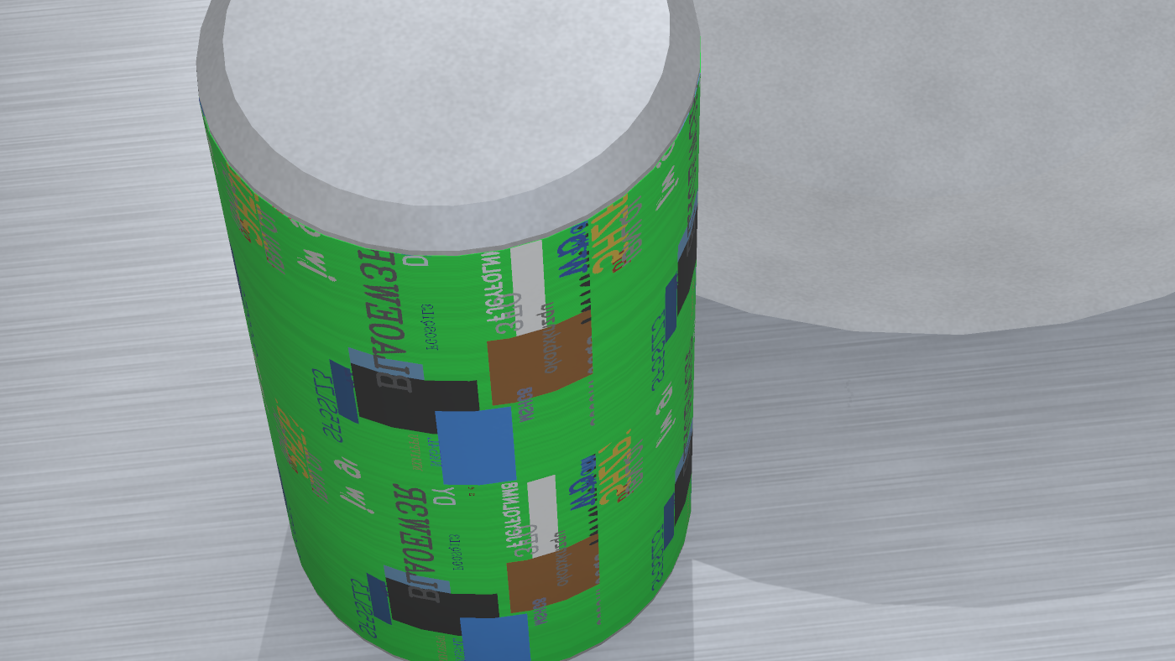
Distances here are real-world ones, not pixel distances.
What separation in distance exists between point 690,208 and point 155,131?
162 mm

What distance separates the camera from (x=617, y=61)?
35.4 cm

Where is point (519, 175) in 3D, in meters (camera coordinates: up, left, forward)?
(0.019, 0.008, 0.343)

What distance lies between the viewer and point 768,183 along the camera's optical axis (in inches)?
19.24

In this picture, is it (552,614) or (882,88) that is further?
(882,88)

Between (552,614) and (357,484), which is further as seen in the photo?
(552,614)

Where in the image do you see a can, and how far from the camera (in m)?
(468, 303), 0.351 m

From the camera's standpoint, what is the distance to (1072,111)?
498 mm

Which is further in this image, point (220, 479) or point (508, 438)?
point (220, 479)

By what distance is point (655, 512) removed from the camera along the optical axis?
421 mm

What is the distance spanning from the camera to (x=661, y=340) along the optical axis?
1.263 ft

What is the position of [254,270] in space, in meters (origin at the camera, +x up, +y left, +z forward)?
(0.008, 0.044, 0.369)

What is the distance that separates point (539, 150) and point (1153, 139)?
180mm

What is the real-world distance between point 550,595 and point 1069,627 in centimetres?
8.7

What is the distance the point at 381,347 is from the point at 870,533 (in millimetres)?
122

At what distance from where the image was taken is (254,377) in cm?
47.4

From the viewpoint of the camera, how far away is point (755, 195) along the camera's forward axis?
1.590ft

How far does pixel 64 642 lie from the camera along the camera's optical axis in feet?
1.462
